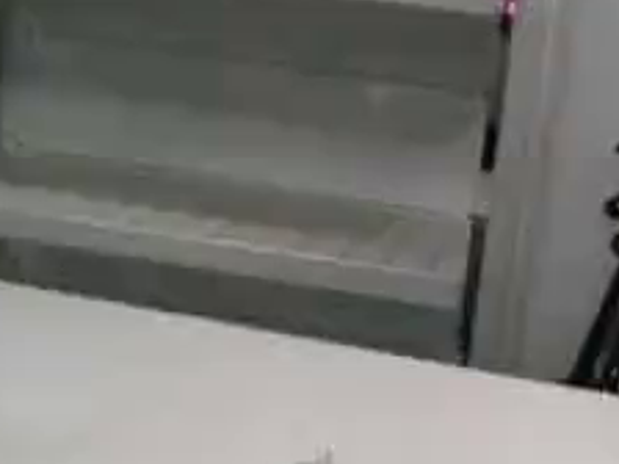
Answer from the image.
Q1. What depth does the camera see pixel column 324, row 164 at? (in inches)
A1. Roughly 61.1 inches

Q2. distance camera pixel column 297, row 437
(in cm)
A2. Roughly 53.8 centimeters

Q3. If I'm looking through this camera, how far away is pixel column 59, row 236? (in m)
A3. Roughly 1.303 meters

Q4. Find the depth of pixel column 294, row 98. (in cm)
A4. Roughly 154.9 centimeters

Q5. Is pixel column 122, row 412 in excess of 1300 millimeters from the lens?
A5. No

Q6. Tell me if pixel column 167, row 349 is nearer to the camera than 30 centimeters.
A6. No

